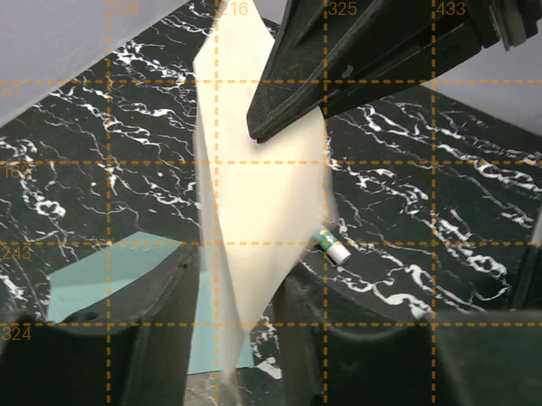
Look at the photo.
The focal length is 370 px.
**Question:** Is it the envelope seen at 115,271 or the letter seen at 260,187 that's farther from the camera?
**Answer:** The envelope is further.

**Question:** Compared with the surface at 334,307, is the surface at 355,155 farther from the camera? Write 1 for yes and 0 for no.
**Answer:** 1

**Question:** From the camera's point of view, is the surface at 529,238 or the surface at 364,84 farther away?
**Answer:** The surface at 529,238 is the more distant one.

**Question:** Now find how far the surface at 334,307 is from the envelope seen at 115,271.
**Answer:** Straight line: 36.8 cm.

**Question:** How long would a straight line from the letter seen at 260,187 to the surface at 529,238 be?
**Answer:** roughly 49.8 cm

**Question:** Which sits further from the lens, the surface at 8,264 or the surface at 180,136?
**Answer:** The surface at 180,136 is more distant.

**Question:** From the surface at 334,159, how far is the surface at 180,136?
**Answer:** Around 23.0 cm.

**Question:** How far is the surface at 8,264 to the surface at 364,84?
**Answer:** About 45.6 cm.

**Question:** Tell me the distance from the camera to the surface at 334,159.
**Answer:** It's 54.2 cm away.

